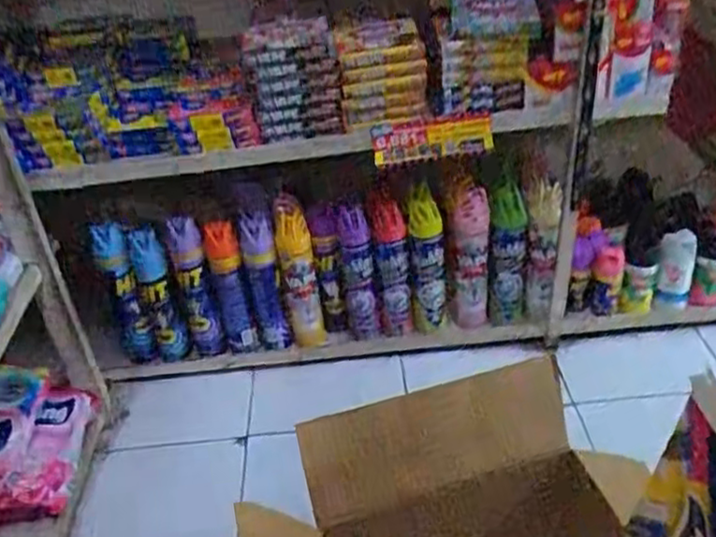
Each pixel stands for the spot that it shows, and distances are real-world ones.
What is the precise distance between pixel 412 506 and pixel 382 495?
1.81 inches

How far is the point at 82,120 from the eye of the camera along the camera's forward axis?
1261 millimetres

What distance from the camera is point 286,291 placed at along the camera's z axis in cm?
146.0

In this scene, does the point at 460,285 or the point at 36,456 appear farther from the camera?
the point at 460,285

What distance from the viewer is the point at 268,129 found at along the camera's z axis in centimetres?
130.0

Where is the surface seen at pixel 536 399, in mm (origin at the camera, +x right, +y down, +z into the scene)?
(213, 156, 844)

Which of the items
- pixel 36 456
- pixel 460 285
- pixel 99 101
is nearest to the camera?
pixel 36 456

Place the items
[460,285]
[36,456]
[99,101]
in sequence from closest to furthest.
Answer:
[36,456]
[99,101]
[460,285]

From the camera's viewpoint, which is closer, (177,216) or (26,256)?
(26,256)

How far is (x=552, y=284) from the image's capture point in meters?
1.50

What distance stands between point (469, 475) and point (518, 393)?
12.7 centimetres

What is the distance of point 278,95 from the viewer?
1.26 meters

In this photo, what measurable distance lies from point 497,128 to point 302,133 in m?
0.36

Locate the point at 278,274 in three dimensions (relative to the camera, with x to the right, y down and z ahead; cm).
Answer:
(-16.2, 1.2, 144.5)

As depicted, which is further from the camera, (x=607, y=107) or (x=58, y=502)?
(x=607, y=107)

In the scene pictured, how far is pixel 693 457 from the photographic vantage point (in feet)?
1.33

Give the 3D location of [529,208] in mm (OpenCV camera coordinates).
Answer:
(344, -121, 1426)

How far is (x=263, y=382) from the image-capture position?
1547mm

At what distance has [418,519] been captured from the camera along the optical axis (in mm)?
886

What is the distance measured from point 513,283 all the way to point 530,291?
45mm

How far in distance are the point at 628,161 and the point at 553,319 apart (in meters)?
0.37

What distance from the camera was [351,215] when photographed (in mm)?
1506

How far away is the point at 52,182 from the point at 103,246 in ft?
0.64
